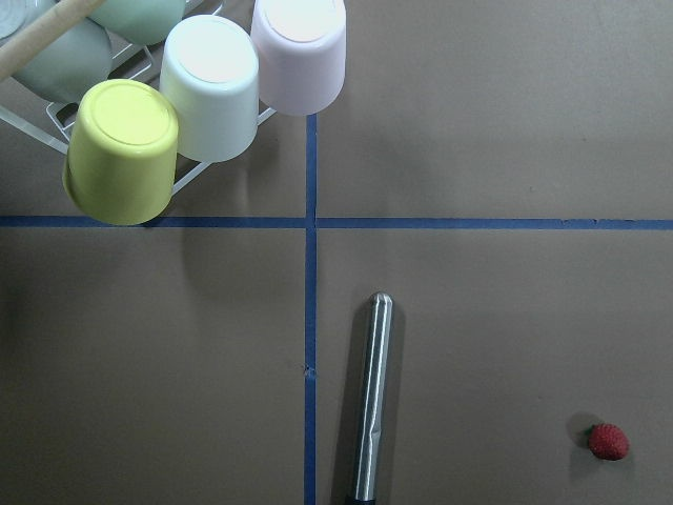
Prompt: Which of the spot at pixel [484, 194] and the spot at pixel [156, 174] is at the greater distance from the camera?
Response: spot at pixel [484, 194]

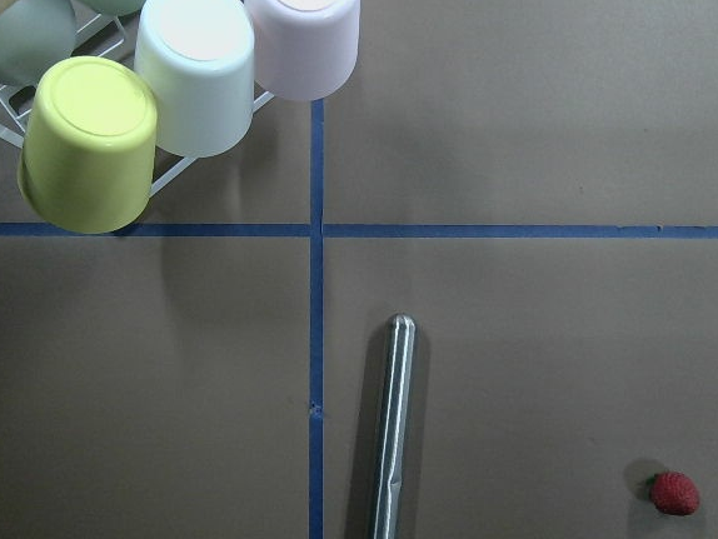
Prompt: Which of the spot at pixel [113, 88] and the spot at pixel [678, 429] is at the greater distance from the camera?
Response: spot at pixel [678, 429]

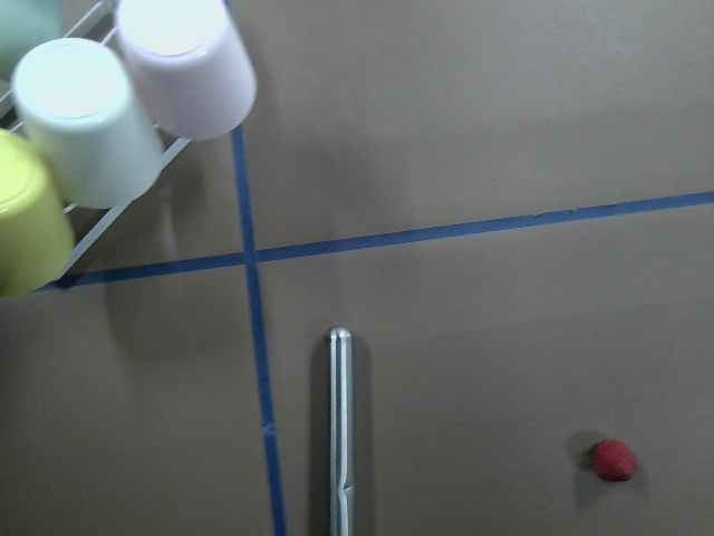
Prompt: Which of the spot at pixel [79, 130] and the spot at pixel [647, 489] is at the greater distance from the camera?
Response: spot at pixel [647, 489]

